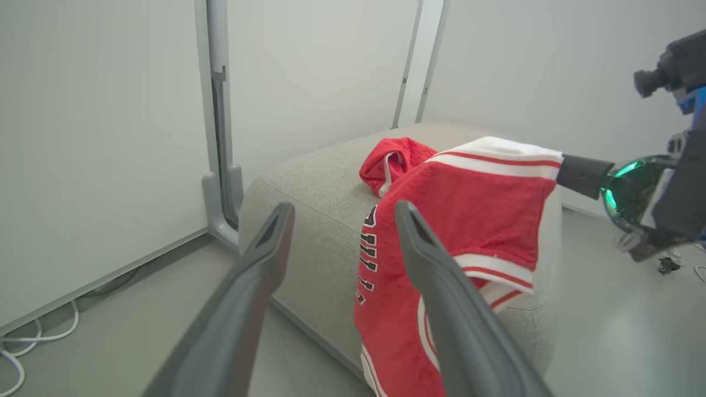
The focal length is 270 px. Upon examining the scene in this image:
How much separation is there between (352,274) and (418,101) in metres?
1.22

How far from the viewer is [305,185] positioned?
1.574 ft

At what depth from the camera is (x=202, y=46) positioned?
1.903 feet

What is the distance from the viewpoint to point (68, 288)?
19.96 inches

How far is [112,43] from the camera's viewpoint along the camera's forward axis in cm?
44.7

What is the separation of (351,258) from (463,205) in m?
0.21

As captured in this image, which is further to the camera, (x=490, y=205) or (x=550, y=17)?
(x=550, y=17)

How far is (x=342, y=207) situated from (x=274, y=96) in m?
0.52

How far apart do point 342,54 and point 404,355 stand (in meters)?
0.96

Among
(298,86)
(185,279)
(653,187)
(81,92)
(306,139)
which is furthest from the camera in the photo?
(306,139)

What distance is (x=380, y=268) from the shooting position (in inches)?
11.07

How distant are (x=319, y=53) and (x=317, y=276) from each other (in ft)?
2.41

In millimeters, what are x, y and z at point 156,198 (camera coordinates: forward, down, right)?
(608, 17, -452)

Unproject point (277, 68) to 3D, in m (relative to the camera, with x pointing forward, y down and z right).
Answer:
(0.764, -0.350, -0.218)

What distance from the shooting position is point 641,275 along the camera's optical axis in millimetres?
899

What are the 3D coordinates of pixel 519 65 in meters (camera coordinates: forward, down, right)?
(1.111, -0.526, 0.694)

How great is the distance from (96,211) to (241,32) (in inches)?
19.73

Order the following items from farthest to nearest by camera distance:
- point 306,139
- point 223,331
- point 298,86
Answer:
1. point 306,139
2. point 298,86
3. point 223,331

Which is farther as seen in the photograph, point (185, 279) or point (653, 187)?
point (185, 279)

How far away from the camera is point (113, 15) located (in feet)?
1.43

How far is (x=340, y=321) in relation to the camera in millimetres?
422

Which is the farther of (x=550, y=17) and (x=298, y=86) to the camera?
(x=550, y=17)

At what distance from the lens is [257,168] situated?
2.773 ft
